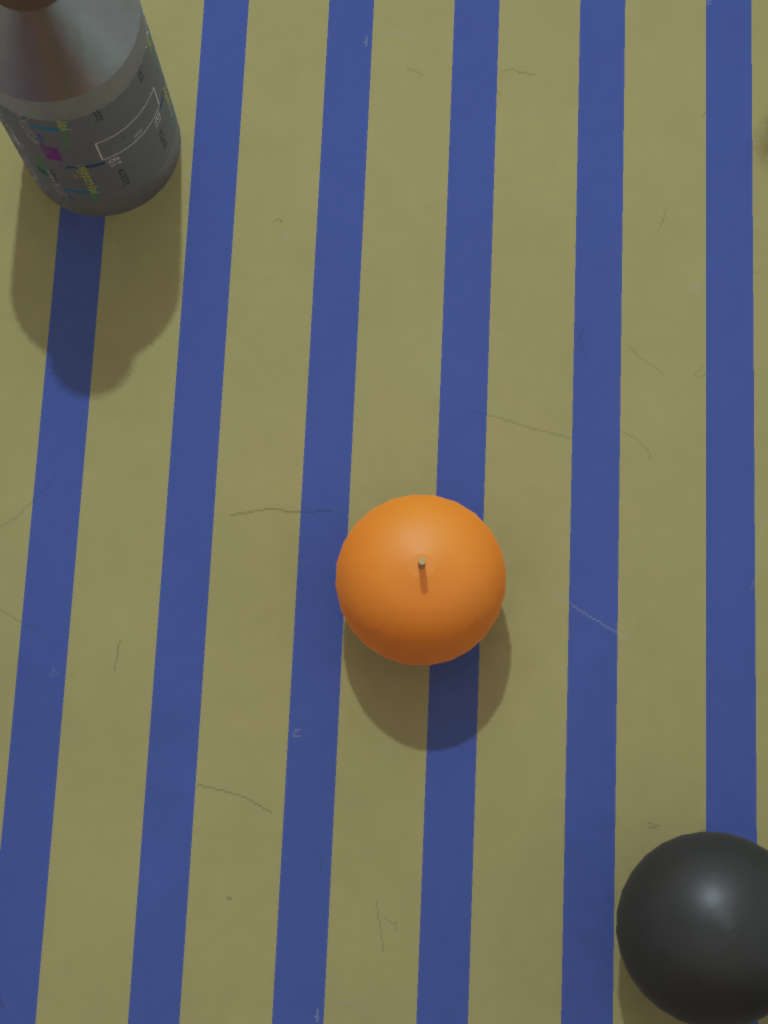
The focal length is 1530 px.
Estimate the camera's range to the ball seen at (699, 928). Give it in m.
0.491 metres.
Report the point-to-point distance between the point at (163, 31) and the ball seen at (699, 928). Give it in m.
0.406 metres.
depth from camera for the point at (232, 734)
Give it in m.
0.569 metres.
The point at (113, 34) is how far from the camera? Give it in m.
0.513 metres.
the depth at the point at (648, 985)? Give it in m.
0.506 metres.
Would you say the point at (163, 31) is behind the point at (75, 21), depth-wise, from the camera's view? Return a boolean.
True
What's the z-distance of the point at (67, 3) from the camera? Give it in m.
0.497 metres.
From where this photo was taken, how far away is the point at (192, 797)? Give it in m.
0.564 metres.
